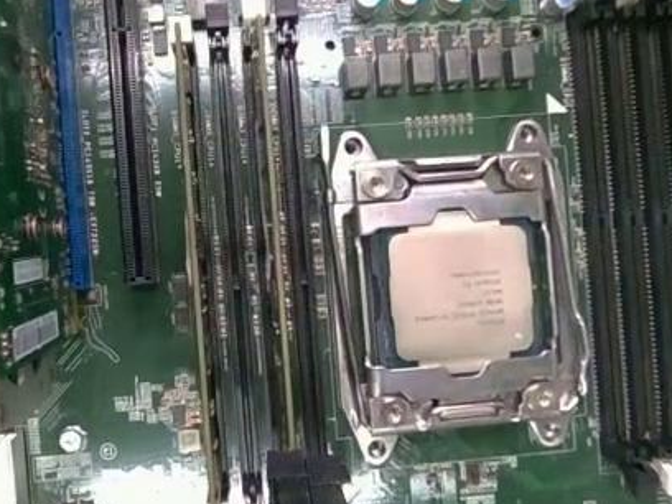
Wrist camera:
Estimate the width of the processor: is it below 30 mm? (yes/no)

no

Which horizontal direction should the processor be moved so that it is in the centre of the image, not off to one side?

left

